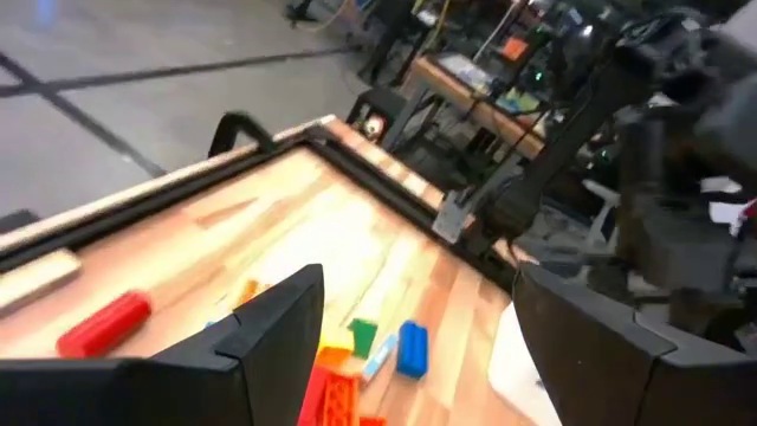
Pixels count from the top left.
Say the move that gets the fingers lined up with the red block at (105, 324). Left by 22.8 cm / down by 12.6 cm
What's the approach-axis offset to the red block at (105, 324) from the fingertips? Around 15.4 cm
